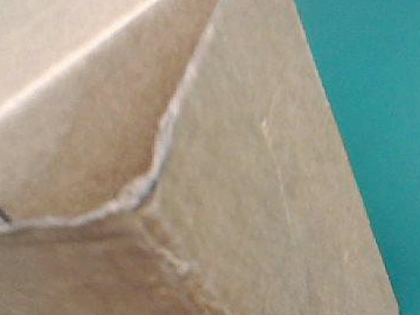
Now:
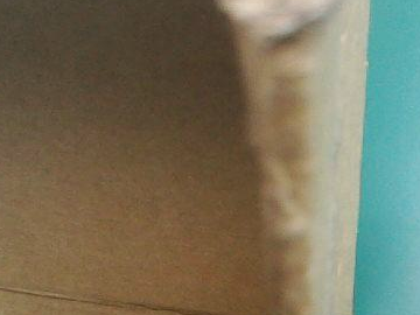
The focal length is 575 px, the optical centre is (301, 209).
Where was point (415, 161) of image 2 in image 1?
out of view
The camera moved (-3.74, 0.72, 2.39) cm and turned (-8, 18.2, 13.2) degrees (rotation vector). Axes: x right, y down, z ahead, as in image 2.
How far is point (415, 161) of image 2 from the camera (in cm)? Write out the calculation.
In image 1: out of view, so can't triangulate
Depth ≈ 24.4 cm
